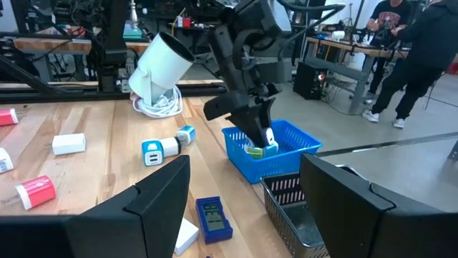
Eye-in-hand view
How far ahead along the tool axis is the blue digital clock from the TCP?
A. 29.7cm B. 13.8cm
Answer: B
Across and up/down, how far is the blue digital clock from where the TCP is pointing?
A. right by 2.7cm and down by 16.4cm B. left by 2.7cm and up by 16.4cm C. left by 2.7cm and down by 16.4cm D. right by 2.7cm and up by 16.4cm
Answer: C
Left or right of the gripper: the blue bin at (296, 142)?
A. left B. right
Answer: B
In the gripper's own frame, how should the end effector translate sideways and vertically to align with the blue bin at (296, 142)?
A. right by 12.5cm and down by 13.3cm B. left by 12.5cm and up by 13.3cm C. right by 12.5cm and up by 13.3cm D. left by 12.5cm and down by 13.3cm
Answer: A
